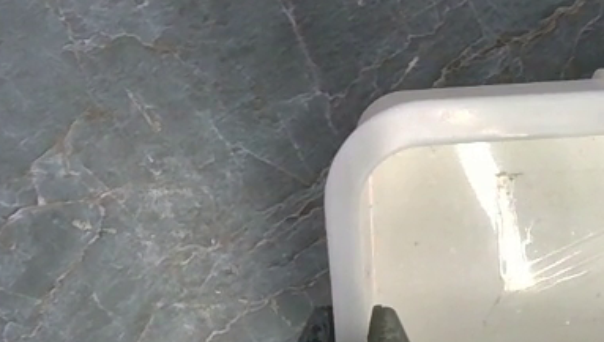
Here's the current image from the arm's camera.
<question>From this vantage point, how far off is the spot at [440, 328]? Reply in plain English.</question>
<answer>The distance from the camera to the spot at [440, 328] is 17.7 centimeters.</answer>
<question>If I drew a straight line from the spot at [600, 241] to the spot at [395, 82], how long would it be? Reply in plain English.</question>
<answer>Measured in 3D, the distance from the spot at [600, 241] to the spot at [395, 82] is 6.8 centimeters.</answer>
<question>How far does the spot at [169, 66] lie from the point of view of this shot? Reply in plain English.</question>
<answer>Seen from the camera, the spot at [169, 66] lies at a depth of 17.0 centimeters.</answer>
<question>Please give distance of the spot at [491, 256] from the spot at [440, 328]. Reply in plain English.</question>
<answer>The distance of the spot at [491, 256] from the spot at [440, 328] is about 2.4 centimeters.</answer>
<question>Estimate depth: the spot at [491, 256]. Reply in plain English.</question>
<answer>Seen from the camera, the spot at [491, 256] lies at a depth of 17.3 centimeters.</answer>
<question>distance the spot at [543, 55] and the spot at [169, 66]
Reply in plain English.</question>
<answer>Going straight from the spot at [543, 55] to the spot at [169, 66] covers 9.2 centimeters.</answer>
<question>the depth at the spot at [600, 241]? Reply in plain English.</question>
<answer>The spot at [600, 241] appears at a camera distance of 17.2 centimeters.</answer>
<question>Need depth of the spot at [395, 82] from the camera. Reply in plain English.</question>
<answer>Relative to the camera, the spot at [395, 82] sits at a depth of 17.0 centimeters.</answer>
